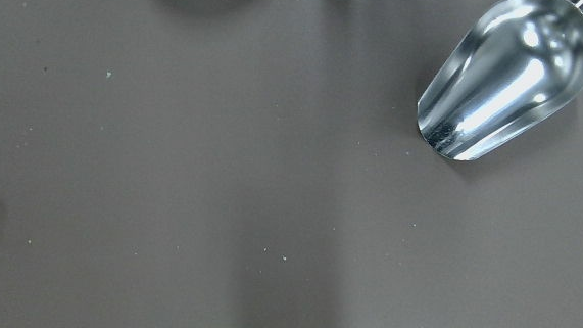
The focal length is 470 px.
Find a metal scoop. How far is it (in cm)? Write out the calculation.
Position in the image: (524, 60)
Endpoints: (496, 3), (581, 88)
Size in the image = √((581 - 496)² + (88 - 3)²) = 120 px
True size ≈ 9.6 cm
Distance from the camera = focal length · true size / size in the image = 470 · 9.6 / 120 = 37.6 cm
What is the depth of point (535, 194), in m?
0.403
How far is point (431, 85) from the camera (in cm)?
40.2
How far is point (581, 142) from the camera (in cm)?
40.2
